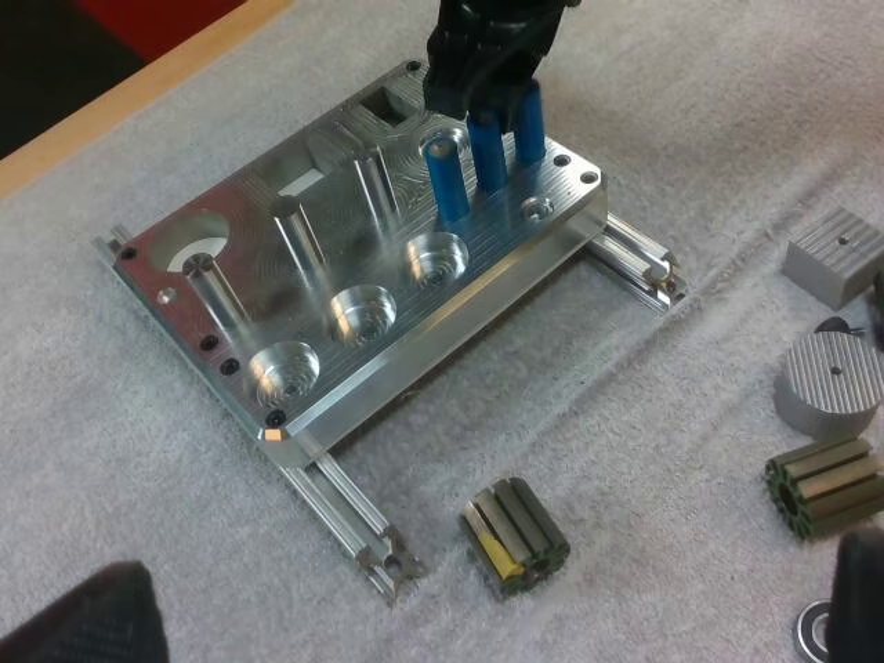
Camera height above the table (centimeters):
39
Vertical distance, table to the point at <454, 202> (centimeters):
7
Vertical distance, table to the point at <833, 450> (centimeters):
3
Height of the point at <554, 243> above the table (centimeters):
4
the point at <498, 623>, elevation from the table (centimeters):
0
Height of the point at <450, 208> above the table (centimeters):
6
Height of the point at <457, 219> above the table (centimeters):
6
